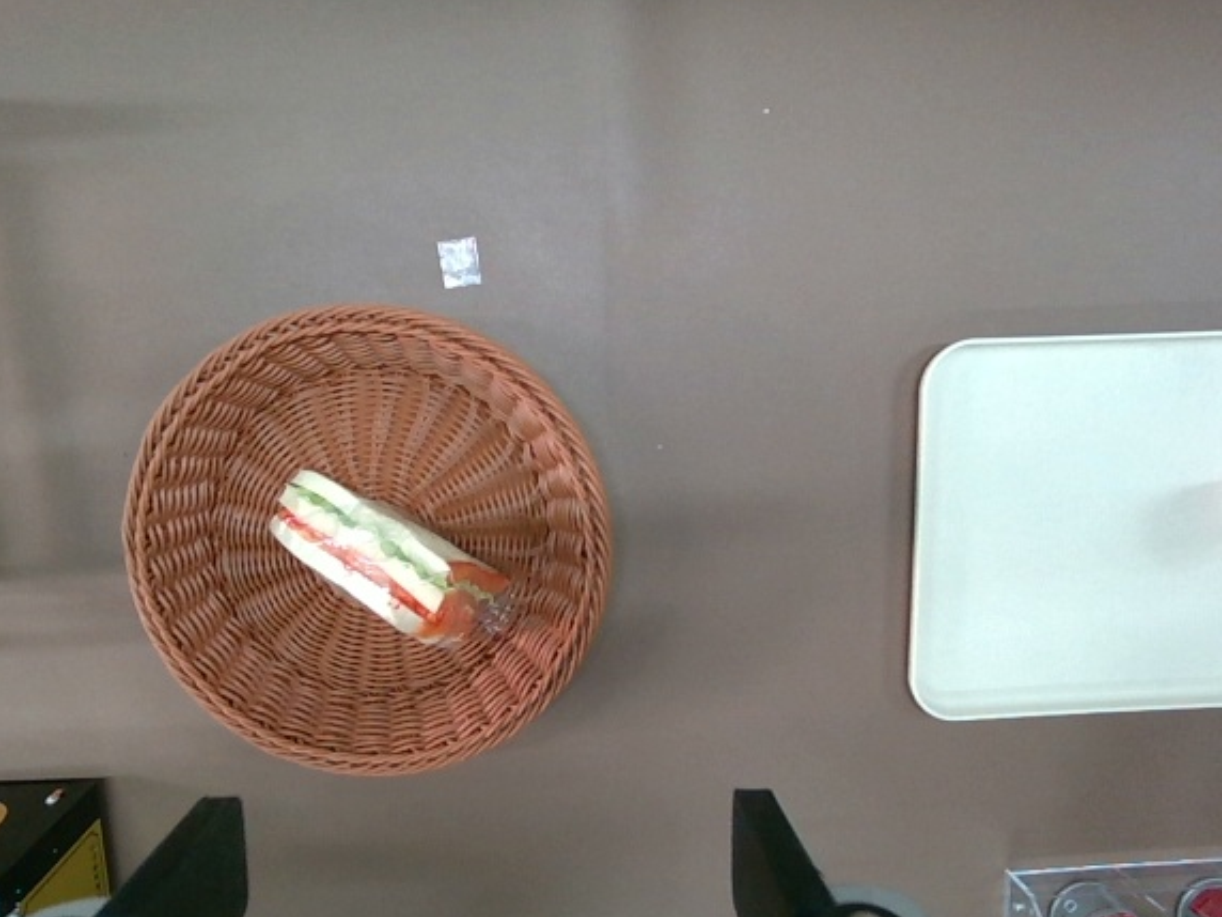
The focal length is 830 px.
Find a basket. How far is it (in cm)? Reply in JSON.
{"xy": [394, 402], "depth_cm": 53.1}
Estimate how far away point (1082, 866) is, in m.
0.612
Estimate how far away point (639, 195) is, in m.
0.527
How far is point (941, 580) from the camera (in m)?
0.570
